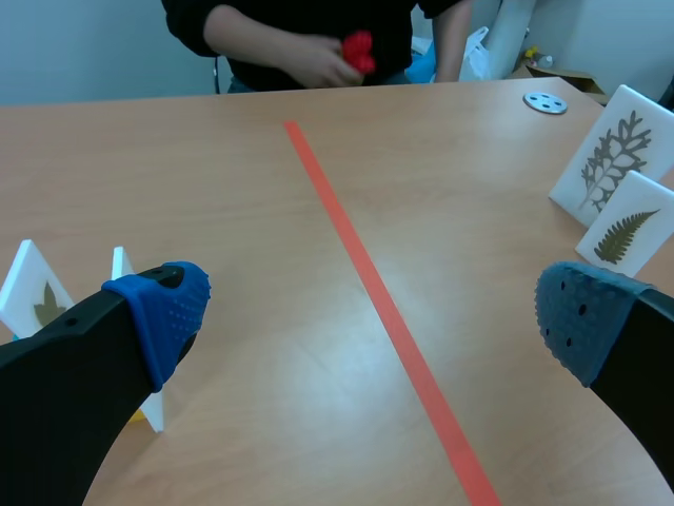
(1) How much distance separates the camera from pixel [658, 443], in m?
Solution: 0.080
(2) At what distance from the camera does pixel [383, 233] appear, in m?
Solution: 0.459
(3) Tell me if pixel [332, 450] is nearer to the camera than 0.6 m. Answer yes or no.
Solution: Yes
